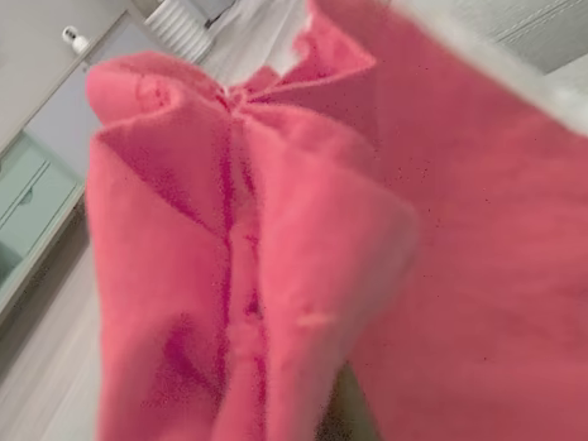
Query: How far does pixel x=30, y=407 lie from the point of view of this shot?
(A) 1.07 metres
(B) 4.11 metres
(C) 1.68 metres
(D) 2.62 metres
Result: C
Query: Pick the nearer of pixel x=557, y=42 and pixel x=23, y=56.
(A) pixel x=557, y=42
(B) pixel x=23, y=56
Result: A
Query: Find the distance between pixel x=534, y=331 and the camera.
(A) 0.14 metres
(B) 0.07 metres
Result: A
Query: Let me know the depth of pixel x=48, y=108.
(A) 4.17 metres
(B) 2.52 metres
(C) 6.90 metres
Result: B
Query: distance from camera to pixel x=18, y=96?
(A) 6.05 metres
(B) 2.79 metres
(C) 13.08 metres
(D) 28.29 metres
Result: B
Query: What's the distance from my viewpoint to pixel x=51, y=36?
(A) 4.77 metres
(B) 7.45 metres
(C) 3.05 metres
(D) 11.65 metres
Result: C
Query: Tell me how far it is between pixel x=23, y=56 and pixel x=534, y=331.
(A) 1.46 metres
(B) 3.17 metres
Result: B
